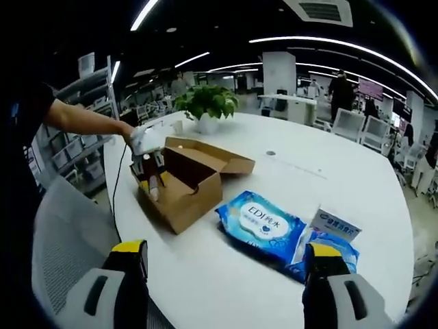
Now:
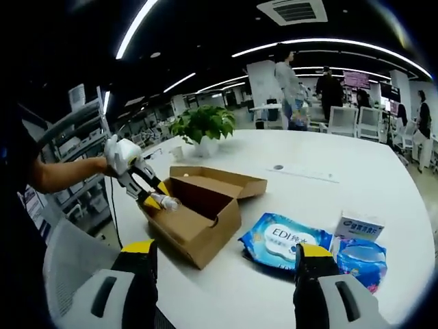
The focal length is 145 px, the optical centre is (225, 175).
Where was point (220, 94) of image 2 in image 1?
[232, 77]
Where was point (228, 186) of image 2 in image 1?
[215, 160]
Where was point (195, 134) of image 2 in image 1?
[196, 110]
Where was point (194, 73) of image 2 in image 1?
[208, 53]
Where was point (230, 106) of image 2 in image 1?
[239, 90]
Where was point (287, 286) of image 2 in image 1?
[252, 262]
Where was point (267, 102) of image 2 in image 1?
[277, 92]
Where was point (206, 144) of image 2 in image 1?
[205, 121]
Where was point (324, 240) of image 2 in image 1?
[297, 227]
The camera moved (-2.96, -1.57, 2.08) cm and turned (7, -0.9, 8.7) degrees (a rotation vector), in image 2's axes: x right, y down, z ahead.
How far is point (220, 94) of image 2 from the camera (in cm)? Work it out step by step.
In image 1: (232, 77)
Lens distortion: too large to triangulate
Estimated depth ≈ 534.4 cm
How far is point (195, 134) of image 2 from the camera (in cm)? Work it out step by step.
In image 1: (196, 110)
Lens distortion: too large to triangulate
Estimated depth ≈ 69.1 cm
